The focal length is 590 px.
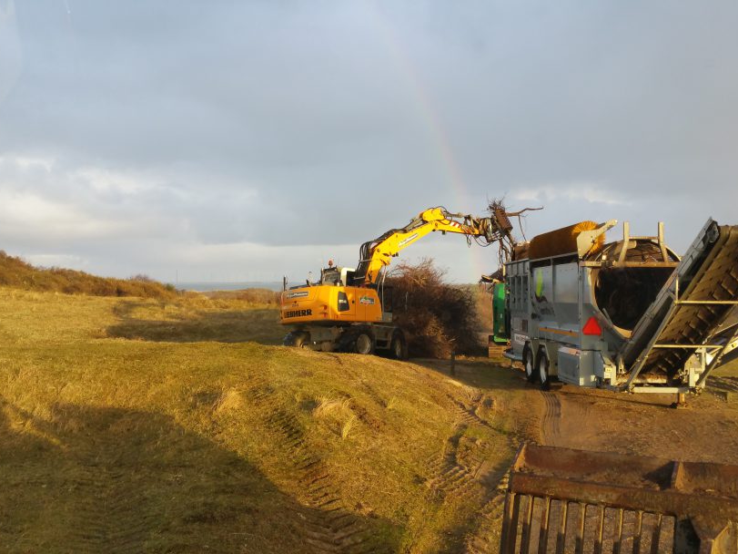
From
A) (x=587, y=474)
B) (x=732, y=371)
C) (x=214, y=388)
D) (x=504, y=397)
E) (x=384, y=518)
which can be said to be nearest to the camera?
(x=587, y=474)

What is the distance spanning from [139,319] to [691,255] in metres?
24.4

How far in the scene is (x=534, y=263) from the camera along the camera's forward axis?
1443cm

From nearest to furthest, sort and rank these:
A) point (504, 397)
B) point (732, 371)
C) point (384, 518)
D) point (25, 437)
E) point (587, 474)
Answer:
1. point (587, 474)
2. point (384, 518)
3. point (25, 437)
4. point (504, 397)
5. point (732, 371)

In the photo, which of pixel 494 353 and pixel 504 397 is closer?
pixel 504 397

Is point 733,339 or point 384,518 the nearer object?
point 384,518

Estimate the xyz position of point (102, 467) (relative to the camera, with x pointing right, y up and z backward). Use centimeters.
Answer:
(-314, -224, -678)

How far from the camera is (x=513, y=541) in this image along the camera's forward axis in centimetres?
398

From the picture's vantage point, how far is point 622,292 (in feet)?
40.8

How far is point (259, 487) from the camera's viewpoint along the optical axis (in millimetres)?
6147

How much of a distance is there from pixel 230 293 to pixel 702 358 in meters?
51.5

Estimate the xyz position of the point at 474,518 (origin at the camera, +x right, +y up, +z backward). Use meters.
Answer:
(1.04, -2.40, -5.88)

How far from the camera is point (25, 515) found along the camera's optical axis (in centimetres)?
525

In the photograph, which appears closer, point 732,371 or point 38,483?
point 38,483

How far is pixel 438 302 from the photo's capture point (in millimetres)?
23420

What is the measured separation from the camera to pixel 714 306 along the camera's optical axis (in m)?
9.46

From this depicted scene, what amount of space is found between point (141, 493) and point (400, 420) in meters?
4.38

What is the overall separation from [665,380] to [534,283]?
13.7ft

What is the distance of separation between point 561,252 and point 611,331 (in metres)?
2.38

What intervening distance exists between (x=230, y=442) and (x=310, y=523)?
2.34m

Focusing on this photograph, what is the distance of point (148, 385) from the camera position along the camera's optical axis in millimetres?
9538

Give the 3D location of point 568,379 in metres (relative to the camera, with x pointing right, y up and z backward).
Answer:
(3.94, -2.03, -11.80)

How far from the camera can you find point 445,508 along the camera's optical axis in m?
6.09
